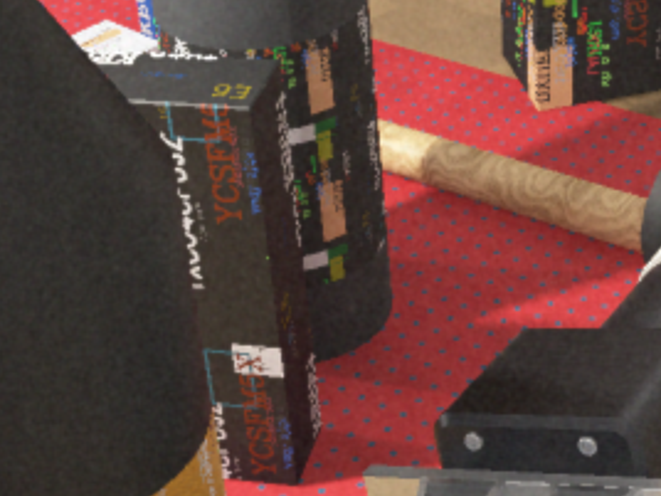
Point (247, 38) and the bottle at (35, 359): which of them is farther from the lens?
point (247, 38)
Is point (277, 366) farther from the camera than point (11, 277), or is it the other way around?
It's point (277, 366).
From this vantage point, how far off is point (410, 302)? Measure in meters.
0.771 metres, roughly.
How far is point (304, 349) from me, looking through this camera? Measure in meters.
Approximately 0.667 metres.
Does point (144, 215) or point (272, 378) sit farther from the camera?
Point (272, 378) sits farther back.
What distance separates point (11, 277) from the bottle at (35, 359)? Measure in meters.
Straight line: 0.024 metres.
